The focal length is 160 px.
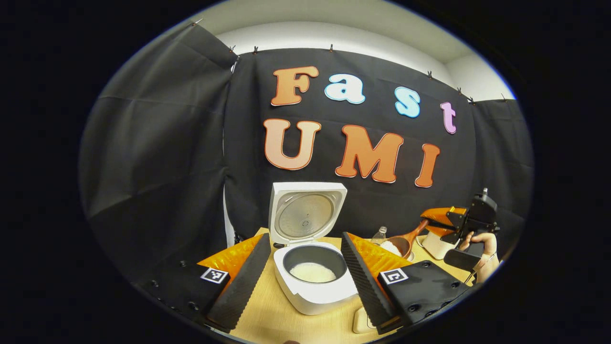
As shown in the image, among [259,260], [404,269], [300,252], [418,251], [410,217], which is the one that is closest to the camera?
[404,269]

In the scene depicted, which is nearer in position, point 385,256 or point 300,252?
point 385,256

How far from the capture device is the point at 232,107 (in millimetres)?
801

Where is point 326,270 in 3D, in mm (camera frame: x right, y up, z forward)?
(76, -391, 446)

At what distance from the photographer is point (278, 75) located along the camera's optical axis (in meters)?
0.740

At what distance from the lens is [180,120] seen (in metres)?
0.498

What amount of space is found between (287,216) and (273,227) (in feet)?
0.174

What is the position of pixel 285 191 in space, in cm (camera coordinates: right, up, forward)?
(-4.8, -4.7, 36.1)

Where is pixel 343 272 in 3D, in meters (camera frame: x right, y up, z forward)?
(0.113, -0.327, 0.355)

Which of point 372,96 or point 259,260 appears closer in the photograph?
point 259,260

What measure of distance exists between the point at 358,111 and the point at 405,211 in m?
0.736

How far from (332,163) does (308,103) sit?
0.397m

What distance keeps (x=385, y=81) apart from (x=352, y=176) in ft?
2.312

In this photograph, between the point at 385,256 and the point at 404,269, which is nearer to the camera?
the point at 404,269

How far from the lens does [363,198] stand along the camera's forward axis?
2.633 feet

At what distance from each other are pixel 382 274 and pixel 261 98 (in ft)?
3.208

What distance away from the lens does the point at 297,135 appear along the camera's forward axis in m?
0.795

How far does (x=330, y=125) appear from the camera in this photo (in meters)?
0.761

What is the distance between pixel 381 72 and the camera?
66.1 cm

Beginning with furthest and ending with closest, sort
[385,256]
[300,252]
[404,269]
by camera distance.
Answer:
[300,252], [385,256], [404,269]

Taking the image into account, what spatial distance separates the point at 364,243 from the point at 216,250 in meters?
1.089

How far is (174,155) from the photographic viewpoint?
509 millimetres

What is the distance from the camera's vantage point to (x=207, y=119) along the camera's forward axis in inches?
26.82
